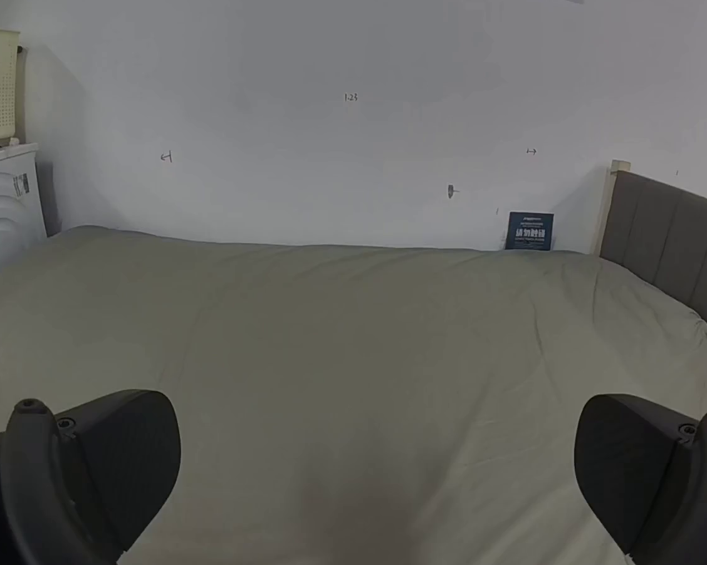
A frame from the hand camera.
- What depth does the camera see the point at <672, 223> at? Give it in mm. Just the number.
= 697
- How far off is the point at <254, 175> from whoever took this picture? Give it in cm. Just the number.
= 110.0
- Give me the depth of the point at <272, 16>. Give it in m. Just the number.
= 0.874
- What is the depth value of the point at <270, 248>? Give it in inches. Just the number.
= 42.1
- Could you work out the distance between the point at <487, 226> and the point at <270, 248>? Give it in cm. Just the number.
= 72.0
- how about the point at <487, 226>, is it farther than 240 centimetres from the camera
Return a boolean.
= False
